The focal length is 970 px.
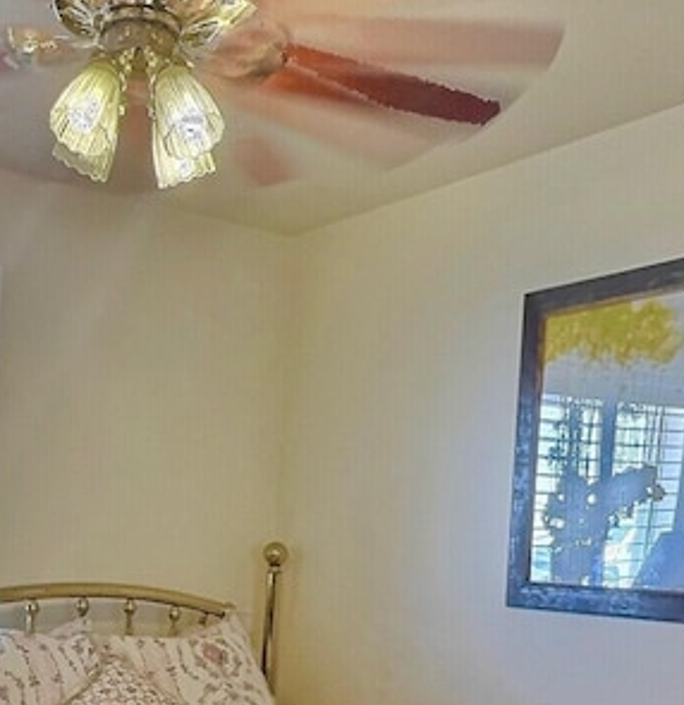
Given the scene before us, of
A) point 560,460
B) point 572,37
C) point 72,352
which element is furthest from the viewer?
point 72,352

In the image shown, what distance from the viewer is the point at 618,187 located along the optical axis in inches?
104

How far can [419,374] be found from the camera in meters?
3.12

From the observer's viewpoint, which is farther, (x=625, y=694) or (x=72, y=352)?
(x=72, y=352)

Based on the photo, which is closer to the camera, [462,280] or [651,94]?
[651,94]

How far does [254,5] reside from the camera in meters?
1.68

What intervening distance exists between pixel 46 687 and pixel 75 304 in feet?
4.09

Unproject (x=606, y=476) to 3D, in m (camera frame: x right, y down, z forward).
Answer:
(0.65, 0.32, 2.53)

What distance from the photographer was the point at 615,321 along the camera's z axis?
2581mm

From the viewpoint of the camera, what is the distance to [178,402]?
336cm

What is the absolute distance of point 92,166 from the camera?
5.69 ft

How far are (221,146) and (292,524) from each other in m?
1.45

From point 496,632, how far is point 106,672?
1119 mm

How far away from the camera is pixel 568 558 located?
2586 millimetres

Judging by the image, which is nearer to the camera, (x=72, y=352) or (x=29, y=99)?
(x=29, y=99)

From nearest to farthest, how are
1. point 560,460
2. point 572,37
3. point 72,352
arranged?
point 572,37
point 560,460
point 72,352

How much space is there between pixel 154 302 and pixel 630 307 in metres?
1.56

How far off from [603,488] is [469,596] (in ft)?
1.82

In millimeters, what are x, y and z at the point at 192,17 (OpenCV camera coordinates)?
(-251, -545, 1621)

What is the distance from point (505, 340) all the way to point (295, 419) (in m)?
1.01

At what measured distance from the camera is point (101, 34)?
5.29 feet

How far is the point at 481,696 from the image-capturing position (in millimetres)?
2752

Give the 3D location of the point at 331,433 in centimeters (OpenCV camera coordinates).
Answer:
(-5, 29, 343)
